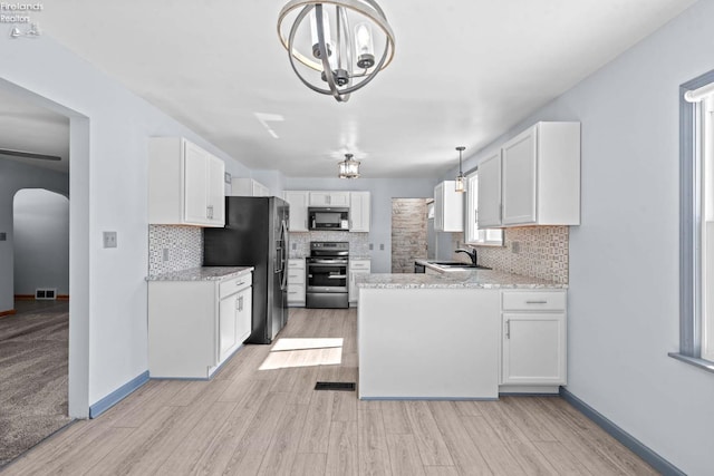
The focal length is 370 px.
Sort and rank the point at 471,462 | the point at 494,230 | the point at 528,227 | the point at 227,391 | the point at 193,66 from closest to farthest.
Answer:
the point at 471,462, the point at 193,66, the point at 227,391, the point at 528,227, the point at 494,230

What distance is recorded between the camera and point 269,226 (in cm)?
420

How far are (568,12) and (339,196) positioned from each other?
4.77 m

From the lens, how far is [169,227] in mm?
3480

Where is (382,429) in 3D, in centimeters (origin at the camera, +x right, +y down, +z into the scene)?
(16, 121, 235)

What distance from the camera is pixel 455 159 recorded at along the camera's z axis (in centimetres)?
523

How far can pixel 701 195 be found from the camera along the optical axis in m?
1.78

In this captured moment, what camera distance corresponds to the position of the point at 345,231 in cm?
647

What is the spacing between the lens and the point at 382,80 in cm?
264

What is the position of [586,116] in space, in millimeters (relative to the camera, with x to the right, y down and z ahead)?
(1606, -852, 2604)

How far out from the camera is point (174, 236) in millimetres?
3566

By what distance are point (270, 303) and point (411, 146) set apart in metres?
2.49

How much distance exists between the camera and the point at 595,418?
2.46 metres

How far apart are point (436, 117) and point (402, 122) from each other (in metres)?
0.33

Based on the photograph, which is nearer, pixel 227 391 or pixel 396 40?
pixel 396 40

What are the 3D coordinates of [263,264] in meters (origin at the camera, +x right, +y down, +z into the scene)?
(-1.06, 0.30, 4.22)

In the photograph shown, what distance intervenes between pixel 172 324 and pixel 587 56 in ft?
11.8

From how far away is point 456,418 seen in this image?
2.50 metres

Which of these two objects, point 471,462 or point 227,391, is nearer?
point 471,462

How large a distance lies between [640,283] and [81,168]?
11.4 feet

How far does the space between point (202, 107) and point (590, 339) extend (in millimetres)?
3512

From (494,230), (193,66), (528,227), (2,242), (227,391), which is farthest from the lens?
(2,242)

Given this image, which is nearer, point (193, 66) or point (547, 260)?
point (193, 66)
